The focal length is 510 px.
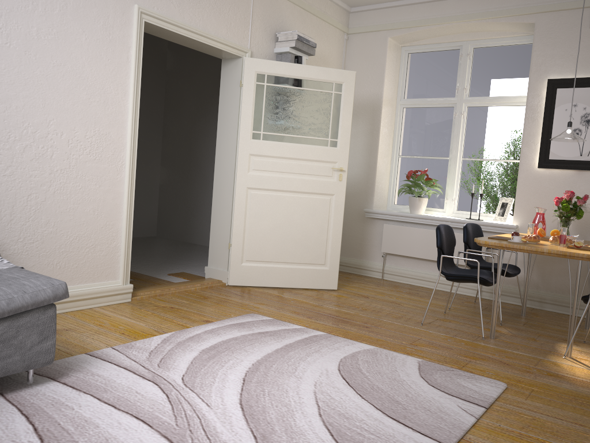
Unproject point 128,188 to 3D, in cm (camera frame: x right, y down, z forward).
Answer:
(-144, -26, 391)

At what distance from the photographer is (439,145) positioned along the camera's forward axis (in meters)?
6.06

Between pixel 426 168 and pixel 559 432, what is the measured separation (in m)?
3.69

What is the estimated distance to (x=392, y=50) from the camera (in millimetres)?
6074

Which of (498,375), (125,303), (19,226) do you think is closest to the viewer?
(498,375)

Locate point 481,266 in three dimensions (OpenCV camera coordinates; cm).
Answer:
(149, 40, 456)

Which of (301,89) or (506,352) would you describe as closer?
(506,352)

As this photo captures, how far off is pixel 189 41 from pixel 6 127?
177 cm

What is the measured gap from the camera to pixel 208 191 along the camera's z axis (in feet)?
25.2

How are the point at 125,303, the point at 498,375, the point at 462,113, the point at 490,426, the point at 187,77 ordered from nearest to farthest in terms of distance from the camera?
the point at 490,426
the point at 498,375
the point at 125,303
the point at 462,113
the point at 187,77

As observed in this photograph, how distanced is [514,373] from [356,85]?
4099 mm

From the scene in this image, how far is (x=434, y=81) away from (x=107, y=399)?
5.10m

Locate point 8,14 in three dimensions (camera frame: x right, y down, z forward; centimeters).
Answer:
(-188, -127, 312)

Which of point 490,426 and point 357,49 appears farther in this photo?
point 357,49

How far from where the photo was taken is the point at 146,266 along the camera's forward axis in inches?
224

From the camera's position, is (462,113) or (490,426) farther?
(462,113)

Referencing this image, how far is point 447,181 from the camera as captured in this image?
598 cm

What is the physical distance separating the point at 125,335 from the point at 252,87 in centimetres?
259

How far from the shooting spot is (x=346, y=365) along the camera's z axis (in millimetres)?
2984

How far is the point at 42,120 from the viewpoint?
11.0ft

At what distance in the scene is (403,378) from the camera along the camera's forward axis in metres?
2.85

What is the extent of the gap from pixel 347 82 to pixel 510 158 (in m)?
2.05

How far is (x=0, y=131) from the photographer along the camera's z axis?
3154 millimetres
